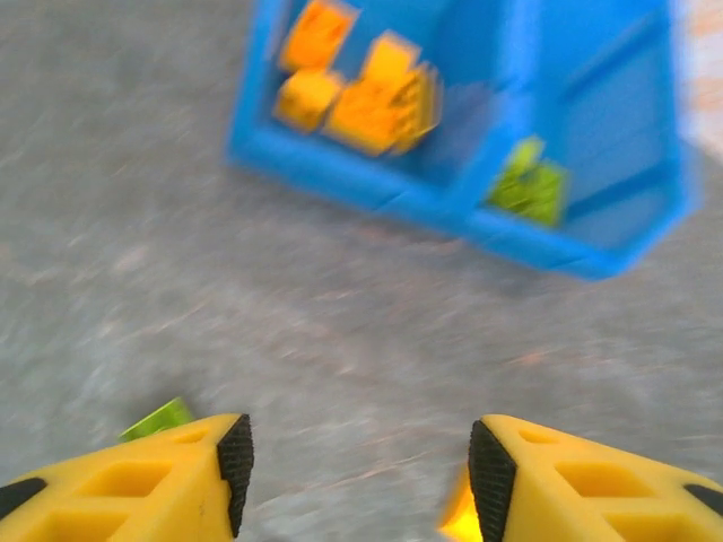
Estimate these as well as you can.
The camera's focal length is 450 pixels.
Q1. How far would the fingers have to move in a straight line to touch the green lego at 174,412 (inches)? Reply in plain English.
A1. My estimate: 7.6 inches.

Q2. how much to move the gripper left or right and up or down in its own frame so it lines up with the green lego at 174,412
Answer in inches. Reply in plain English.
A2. The gripper should go 4.1 inches to the left and 4.2 inches down.

